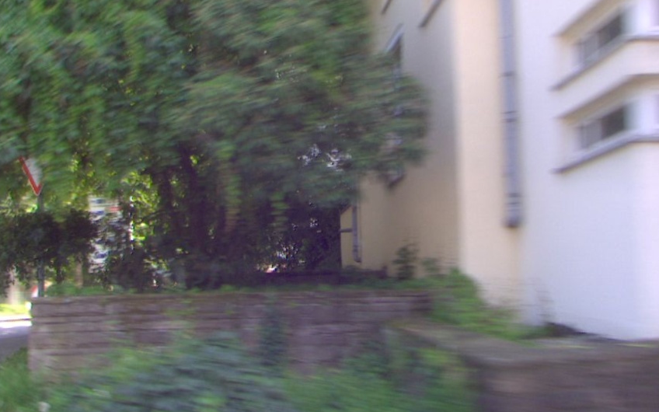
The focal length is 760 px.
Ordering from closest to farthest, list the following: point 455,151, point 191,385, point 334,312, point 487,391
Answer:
point 191,385 → point 487,391 → point 334,312 → point 455,151

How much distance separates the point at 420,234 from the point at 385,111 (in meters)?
3.06

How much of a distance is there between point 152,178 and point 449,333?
4659mm

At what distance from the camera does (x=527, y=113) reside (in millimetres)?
8161

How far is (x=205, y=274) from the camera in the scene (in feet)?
30.7

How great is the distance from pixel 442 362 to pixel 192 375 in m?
2.03

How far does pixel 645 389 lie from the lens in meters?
4.75

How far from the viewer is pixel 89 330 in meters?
7.50

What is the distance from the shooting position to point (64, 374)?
739cm

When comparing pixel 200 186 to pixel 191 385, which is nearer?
pixel 191 385

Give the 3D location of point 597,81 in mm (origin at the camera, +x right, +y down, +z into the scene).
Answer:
(2249, -996, 6647)

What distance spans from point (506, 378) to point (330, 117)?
443 cm

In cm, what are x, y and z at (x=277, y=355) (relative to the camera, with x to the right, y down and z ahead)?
(-54, 149, 777)

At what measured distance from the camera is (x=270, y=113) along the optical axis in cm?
705

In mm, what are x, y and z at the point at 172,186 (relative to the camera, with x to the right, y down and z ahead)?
(-2039, -237, 9850)

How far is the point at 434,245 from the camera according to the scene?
373 inches

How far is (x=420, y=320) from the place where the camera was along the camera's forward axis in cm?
768

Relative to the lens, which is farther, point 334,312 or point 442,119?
point 442,119

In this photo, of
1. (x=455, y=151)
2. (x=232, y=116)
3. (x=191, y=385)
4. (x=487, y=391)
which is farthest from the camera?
(x=455, y=151)

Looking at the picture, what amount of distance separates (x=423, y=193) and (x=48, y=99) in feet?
15.6

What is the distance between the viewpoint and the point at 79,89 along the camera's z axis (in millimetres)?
7765

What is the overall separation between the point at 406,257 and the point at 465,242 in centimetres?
254

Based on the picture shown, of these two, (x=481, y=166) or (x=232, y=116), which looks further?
(x=481, y=166)
